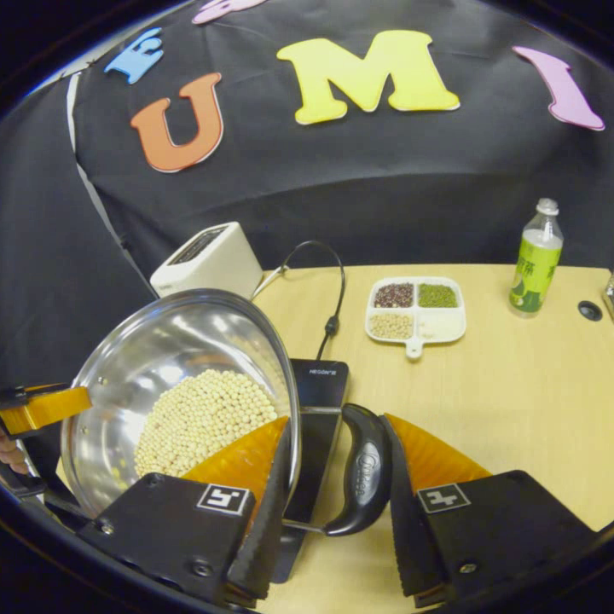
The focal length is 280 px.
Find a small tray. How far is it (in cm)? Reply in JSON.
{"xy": [437, 327], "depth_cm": 40.3}
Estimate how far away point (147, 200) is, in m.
0.605
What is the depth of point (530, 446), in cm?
22.5
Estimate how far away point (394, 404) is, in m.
0.335
